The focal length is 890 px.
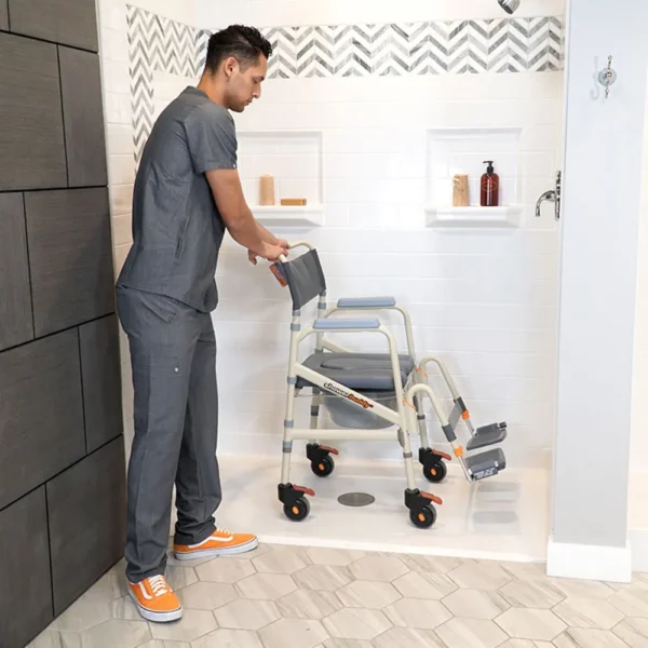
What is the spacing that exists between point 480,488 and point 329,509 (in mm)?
608

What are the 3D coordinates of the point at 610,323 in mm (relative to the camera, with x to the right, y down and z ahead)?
(838, -2, 2586)

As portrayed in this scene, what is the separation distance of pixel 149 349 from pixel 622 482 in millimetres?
1452

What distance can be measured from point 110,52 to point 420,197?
1324 mm

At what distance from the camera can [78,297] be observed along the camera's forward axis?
2580 millimetres

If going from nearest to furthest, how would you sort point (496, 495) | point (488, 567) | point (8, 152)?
point (8, 152) < point (488, 567) < point (496, 495)

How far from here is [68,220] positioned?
99.0 inches

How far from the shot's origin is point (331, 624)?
8.11ft

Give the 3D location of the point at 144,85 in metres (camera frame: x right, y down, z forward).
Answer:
(-0.62, -0.82, 3.05)

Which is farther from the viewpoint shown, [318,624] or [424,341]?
[424,341]

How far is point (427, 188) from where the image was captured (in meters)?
3.48

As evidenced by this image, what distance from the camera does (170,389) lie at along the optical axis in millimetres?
2531

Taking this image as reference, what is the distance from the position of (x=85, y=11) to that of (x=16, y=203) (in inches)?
27.0

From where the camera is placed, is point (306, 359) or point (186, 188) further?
point (306, 359)

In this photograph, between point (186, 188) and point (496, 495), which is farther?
point (496, 495)

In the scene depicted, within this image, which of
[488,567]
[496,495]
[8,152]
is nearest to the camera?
[8,152]

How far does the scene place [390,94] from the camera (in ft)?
11.3

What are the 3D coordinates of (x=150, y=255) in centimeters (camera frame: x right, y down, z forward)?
(-49, -19, 248)

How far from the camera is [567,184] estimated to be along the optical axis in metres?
2.55

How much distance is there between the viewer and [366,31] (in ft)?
11.2

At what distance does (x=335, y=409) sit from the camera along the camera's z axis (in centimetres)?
318

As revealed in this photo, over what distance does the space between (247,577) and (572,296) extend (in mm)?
1311

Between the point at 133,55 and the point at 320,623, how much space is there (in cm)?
190
